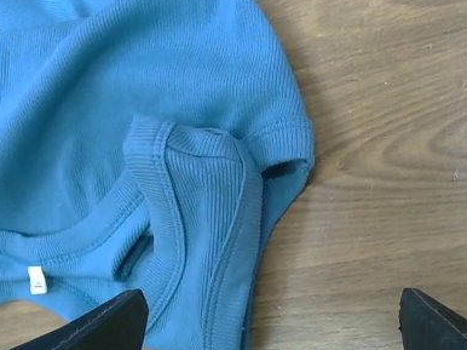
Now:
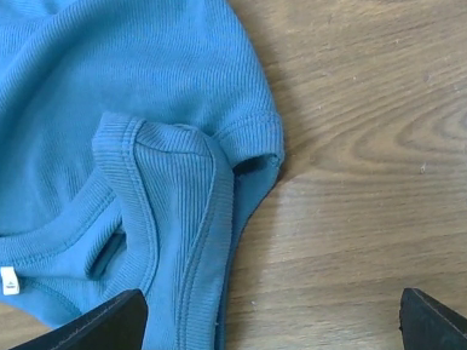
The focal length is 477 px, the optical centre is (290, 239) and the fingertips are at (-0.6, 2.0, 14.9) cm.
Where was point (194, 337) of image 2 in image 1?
[220, 341]
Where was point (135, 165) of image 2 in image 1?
[166, 168]
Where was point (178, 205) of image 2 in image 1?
[207, 209]
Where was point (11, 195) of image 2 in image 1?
[40, 196]
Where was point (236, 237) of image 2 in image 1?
[263, 242]
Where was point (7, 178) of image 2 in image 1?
[37, 179]
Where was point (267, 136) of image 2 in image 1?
[298, 141]
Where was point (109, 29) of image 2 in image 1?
[140, 33]
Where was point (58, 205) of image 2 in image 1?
[86, 206]
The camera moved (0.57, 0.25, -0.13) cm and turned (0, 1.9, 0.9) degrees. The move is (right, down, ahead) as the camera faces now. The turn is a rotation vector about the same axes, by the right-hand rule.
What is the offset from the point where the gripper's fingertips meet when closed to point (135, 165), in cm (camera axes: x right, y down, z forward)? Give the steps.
Same point in image 1: (166, 168)
Lens distortion: small
Without the rotation = (166, 168) rotated by (0, -1.9, -0.9) degrees = (148, 169)
Parallax in x = 148 - 135 = 13 px
Pixels from centre = 148 - 290 = -142 px
Depth = (focal length * move right - pixels from centre * move ahead) / parallax = (477 * 0.57 - (-142) * (-0.13)) / 13 = (271.89 - 18.46) / 13 = 253.43 / 13 = 19.5 cm
Right of the camera = (x - centre x) * depth / focal length = (135 - 290) * 19.5 / 477 = -6.3 cm
Down from the camera = (y - centre y) * depth / focal length = (165 - 239) * 19.5 / 477 = -3.0 cm
Offset = (right, down, depth) - fingertips = (-6.3, -3.0, 19.5) - (-0.6, 2.0, 14.9) = (-5.7, -5.0, 4.6) cm
Between the fingers? no
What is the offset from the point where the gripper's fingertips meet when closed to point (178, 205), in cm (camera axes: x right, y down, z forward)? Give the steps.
Same point in image 1: (207, 209)
Lens distortion: small, but the point shifts too little to triangulate reliably
Depth by eye ≈ 20.0 cm
Right of the camera = (x - centre x) * depth / focal length = (178 - 290) * 20.0 / 477 = -4.7 cm
Down from the camera = (y - centre y) * depth / focal length = (205 - 239) * 20.0 / 477 = -1.4 cm
Offset = (right, down, depth) - fingertips = (-4.7, -1.4, 20.0) - (-0.6, 2.0, 14.9) = (-4.1, -3.4, 5.1) cm
Between the fingers? no
